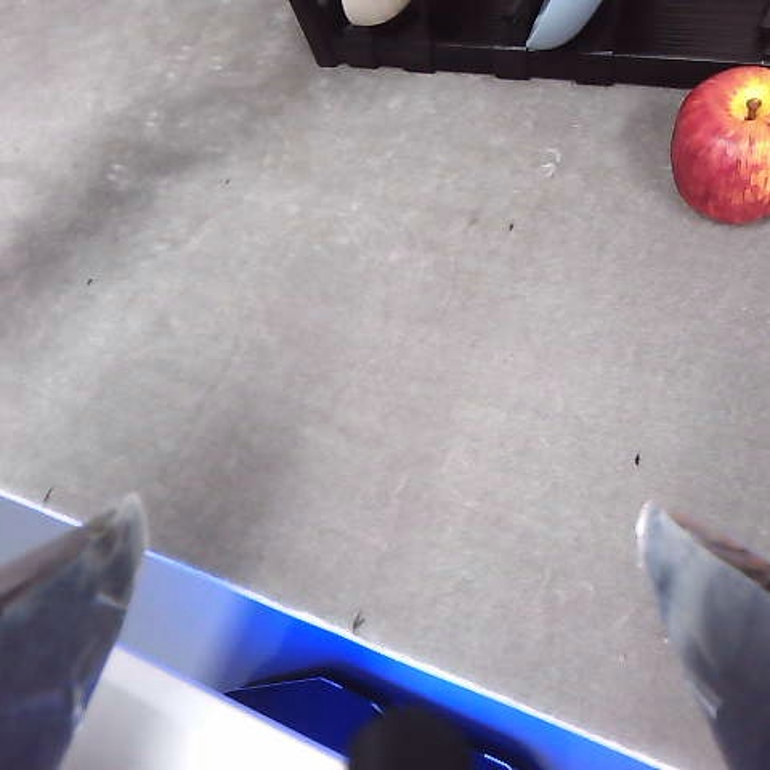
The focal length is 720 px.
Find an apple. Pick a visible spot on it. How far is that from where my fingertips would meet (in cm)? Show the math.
Where the fingertips would meet: at (397, 522), depth ≈ 13.4 cm
Apple: at (748, 143), depth ≈ 34.9 cm
Forward = object depth - fingertip depth = 34.9 - 13.4 = 21.5 cm
Right of the fingertips ≈ 16.8 cm
Down from the fingertips ≈ -14.1 cm
Total distance = √(forward² + right² + down²) = √(21.5² + 16.8² + (-14.1)²) = 30.7 cm
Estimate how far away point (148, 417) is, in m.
0.451
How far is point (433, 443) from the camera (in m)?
0.394
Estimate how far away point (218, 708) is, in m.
0.361
